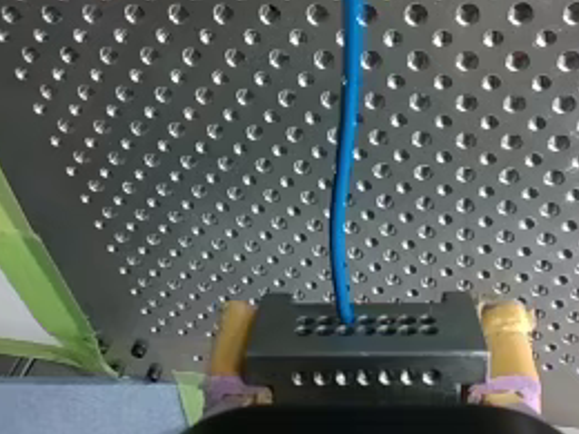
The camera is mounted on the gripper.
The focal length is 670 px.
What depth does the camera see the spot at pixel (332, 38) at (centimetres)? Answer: 28.0 cm
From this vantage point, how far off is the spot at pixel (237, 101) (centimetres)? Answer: 31.5 cm
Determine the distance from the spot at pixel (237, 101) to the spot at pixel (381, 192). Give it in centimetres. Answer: 8.2 cm
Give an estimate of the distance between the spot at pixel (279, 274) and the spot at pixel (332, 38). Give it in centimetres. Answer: 16.1 cm
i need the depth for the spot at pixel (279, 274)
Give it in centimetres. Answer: 39.6 cm
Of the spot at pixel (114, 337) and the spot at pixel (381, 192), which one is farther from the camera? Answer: the spot at pixel (114, 337)
